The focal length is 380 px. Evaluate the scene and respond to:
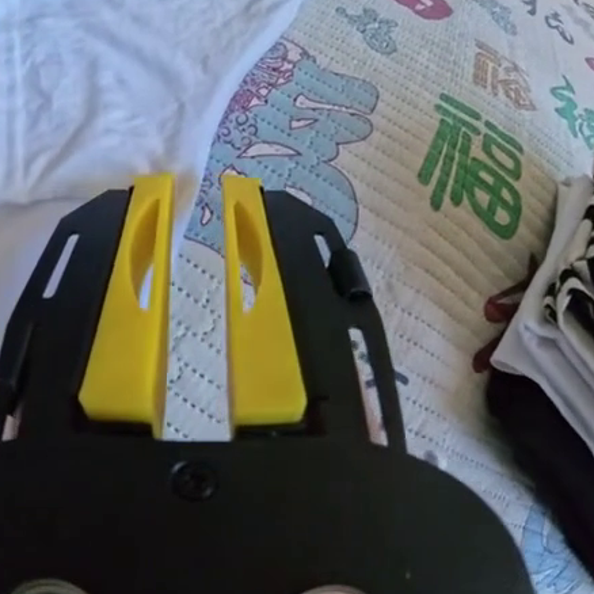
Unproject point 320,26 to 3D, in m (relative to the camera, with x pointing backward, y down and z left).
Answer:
(-0.242, -0.199, -0.028)

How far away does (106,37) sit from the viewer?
0.178 metres

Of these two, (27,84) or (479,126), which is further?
(479,126)

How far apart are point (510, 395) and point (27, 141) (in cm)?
30.5

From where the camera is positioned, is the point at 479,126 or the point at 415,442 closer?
the point at 415,442

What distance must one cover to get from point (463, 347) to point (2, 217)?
0.852 ft

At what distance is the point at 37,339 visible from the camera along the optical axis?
0.208 ft

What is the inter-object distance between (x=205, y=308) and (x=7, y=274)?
0.320 feet

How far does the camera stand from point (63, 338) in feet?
0.214

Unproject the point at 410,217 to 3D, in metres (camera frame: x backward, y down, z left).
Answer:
(-0.222, -0.043, -0.068)

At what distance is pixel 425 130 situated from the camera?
0.241 m

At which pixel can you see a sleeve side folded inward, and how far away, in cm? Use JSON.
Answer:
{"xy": [118, 69], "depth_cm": 17.8}

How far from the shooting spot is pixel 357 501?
55 millimetres

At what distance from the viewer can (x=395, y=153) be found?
8.98 inches

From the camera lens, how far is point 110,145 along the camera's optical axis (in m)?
0.170

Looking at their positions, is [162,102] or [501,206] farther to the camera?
[501,206]

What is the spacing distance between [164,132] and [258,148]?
5.3 centimetres

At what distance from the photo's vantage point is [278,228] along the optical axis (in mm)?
95
